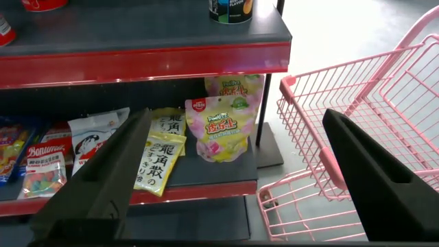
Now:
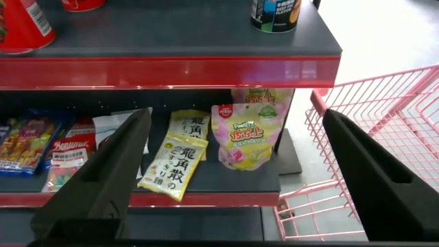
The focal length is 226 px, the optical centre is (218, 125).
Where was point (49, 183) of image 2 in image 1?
[25, 190]
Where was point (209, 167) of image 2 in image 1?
[188, 161]
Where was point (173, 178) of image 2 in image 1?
[153, 174]
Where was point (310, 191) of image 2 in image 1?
[291, 180]
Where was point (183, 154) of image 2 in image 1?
[162, 150]
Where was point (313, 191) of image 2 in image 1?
[294, 180]
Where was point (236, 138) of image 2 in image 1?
[211, 130]
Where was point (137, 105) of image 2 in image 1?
[114, 106]
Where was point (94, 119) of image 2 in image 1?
[69, 123]
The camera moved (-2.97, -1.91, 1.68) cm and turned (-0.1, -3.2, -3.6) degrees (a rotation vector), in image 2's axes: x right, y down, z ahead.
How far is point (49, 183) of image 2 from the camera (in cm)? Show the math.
In image 1: (25, 190)
Lens distortion: small
Corrected for the turn = (25, 190) rotated by (0.1, 3.2, 3.6) degrees = (42, 175)
Parallax in y = 175 - 183 = -8 px, too small to triangulate
Estimated depth ≈ 60.5 cm
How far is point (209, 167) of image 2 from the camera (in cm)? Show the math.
In image 1: (188, 161)
Lens distortion: small
Corrected for the turn = (188, 161) rotated by (0.1, 3.2, 3.6) degrees = (199, 159)
Parallax in x = 199 - 209 = -10 px
Pixels from centre = 199 - 218 = -19 px
Depth = (focal length × move right - pixels from centre × move ahead) / parallax = (226 × (-2.97) - (-19) × 1.68) / (-10) = (-671.22 - (-31.92)) / (-10) = -639.3 / (-10) = 63.9 cm
